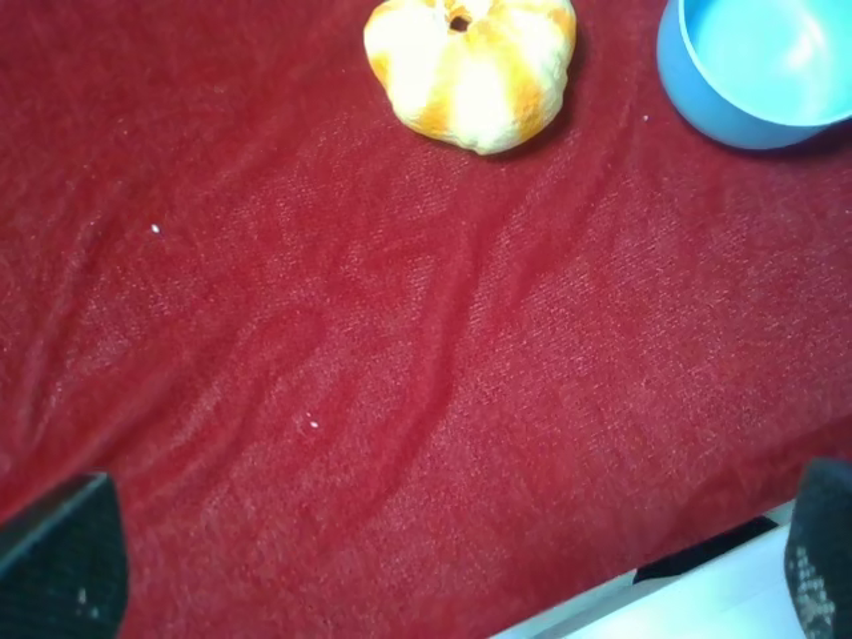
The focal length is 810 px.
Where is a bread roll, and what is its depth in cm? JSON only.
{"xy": [473, 68], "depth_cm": 39.0}
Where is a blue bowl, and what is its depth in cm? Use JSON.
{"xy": [759, 68], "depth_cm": 44.4}
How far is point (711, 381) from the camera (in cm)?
42.0
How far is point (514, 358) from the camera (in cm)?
41.6
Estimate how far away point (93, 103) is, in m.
0.42
